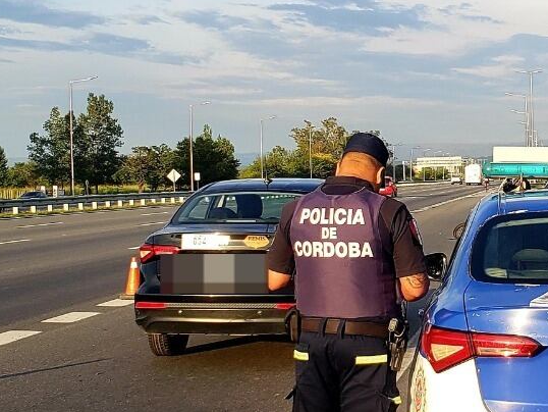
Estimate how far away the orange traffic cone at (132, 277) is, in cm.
1068.0
